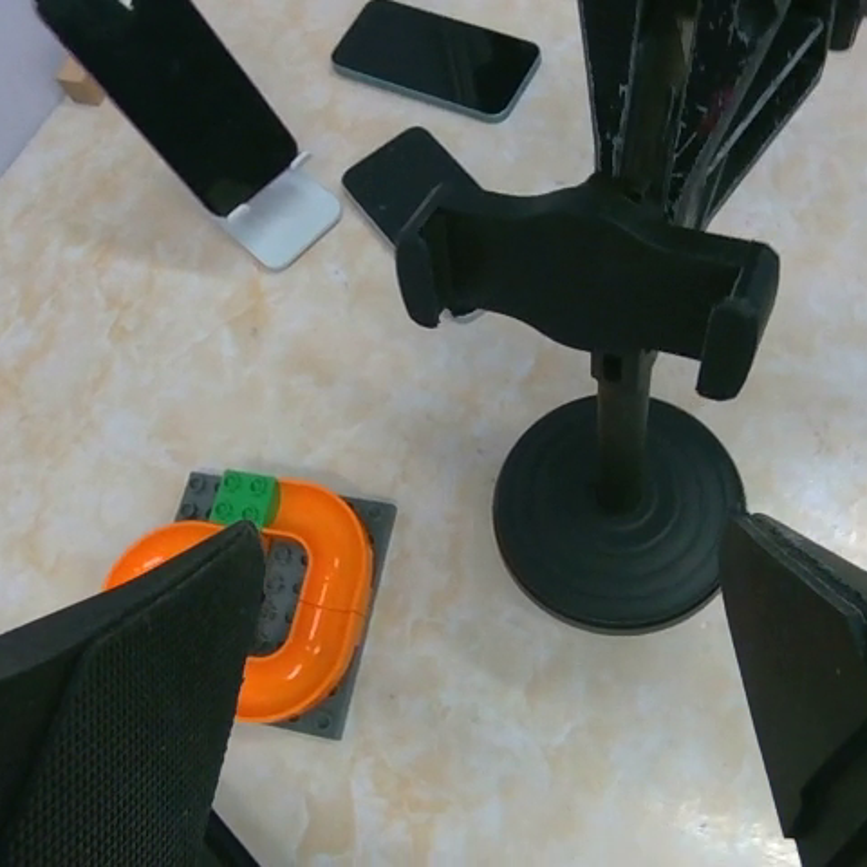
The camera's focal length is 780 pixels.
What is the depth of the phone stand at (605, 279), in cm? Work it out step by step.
Physical size ~ 7.7 cm
Edge pixels: (406, 225), (765, 323)
Size in pixels = sqrt((765 - 406)**2 + (323 - 225)**2) = 372 px
Depth = focal length * physical size / size in pixels = 780 * 7.7 / 372 = 16.1 cm
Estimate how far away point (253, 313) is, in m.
0.511
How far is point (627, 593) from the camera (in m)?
0.351
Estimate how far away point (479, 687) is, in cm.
40.8
